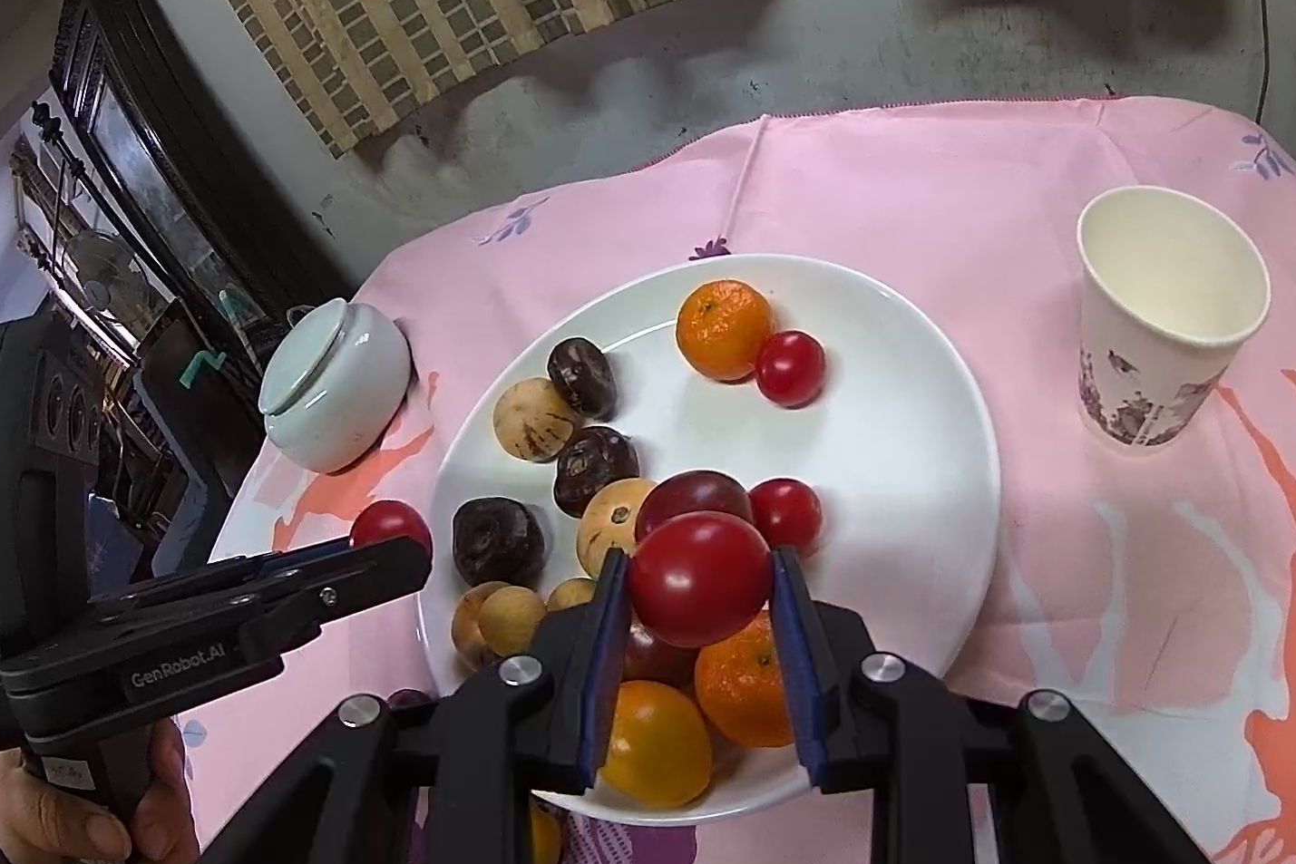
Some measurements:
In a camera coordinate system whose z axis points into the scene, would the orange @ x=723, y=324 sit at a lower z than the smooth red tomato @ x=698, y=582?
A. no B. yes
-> A. no
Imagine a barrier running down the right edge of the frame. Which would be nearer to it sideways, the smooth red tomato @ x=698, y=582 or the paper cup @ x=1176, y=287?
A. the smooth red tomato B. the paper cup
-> B. the paper cup
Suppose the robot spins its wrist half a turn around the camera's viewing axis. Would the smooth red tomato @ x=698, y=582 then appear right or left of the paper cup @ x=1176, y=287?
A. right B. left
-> A. right
